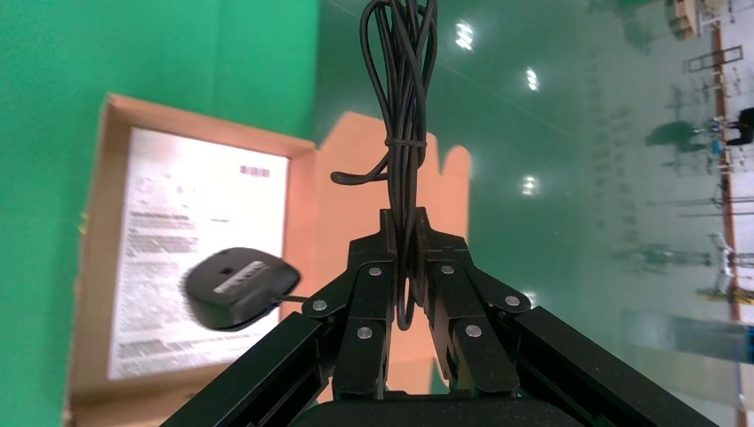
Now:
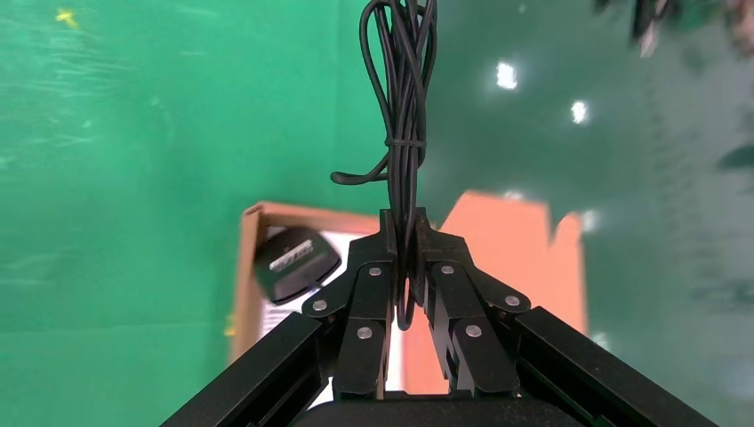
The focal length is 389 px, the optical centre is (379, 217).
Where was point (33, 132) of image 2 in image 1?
out of view
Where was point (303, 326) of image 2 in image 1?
on the gripper
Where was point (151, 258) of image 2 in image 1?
out of view
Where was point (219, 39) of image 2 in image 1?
out of view
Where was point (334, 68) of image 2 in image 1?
out of view
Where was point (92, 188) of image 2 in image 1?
out of view
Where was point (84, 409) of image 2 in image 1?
out of view
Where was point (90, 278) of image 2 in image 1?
out of view
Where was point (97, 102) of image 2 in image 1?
out of view
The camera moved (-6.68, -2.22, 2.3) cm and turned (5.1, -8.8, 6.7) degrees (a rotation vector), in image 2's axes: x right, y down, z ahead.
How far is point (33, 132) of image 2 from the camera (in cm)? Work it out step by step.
Same point in image 1: out of view, so can't triangulate
Depth ≈ 25.7 cm
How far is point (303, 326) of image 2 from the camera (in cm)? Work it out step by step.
Same point in image 1: it moves with the camera, so can't triangulate
Depth ≈ 9.3 cm
